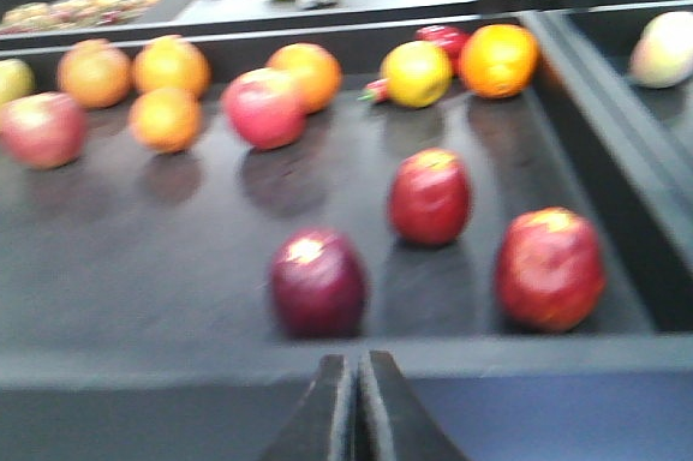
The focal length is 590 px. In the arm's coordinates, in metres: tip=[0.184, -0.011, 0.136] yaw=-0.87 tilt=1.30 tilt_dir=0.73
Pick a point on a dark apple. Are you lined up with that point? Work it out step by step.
Dark apple: at (317, 285)
Where the gripper would land, going straight down: below the image
Offset right in the image ≈ -0.034 m
Offset up in the image ≈ 0.230 m
Image right, in the arm's axes = (cos(yaw), sin(yaw)) = (cos(-0.87), sin(-0.87)) = (0.645, -0.764)
Image up, in the arm's axes = (-sin(yaw), cos(yaw)) = (0.764, 0.645)
Move = offset right · image right + offset up · image up = -0.034 · (0.645, -0.764) + 0.230 · (0.764, 0.645) = (0.154, 0.174) m
Goal = tip + move = (0.184, -0.011) + (0.154, 0.174) = (0.338, 0.163) m
Length of the move = √(0.154² + 0.174²) = 0.232 m
Lined up (within 0.02 m)? 0.232 ≥ 0.02, so no
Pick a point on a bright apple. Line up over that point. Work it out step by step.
Bright apple: at (550, 270)
Where the gripper would land, going straight down: below the image
Offset right in the image ≈ 0.123 m
Offset up in the image ≈ 0.228 m
Image right, in the arm's axes = (cos(yaw), sin(yaw)) = (cos(-0.87), sin(-0.87)) = (0.645, -0.764)
Image up, in the arm's axes = (-sin(yaw), cos(yaw)) = (0.764, 0.645)
Move = offset right · image right + offset up · image up = 0.123 · (0.645, -0.764) + 0.228 · (0.764, 0.645) = (0.254, 0.053) m
Goal = tip + move = (0.184, -0.011) + (0.254, 0.053) = (0.438, 0.042) m
Length of the move = √(0.254² + 0.053²) = 0.259 m
Lined up to begin with (within 0.02 m)? 0.259 ≥ 0.02, so no
